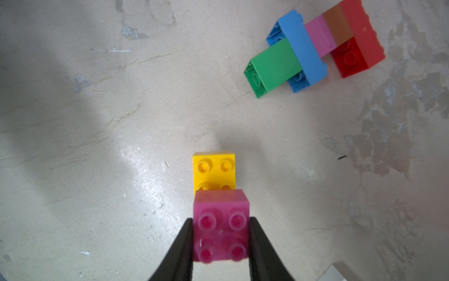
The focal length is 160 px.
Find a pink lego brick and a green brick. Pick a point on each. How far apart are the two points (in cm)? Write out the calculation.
Pink lego brick: pixel (317, 27), depth ≈ 14.6 cm
Green brick: pixel (275, 65), depth ≈ 14.4 cm
Offset across the image ≈ 5.2 cm
Depth offset = 14.6 - 14.4 = 0.2 cm
Straight-line distance = sqrt(offset across the image^2 + depth offset^2) = sqrt(5.2^2 + 0.2^2) = 5.2 cm
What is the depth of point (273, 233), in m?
0.185
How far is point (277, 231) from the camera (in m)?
0.185
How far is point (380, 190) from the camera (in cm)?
19.2
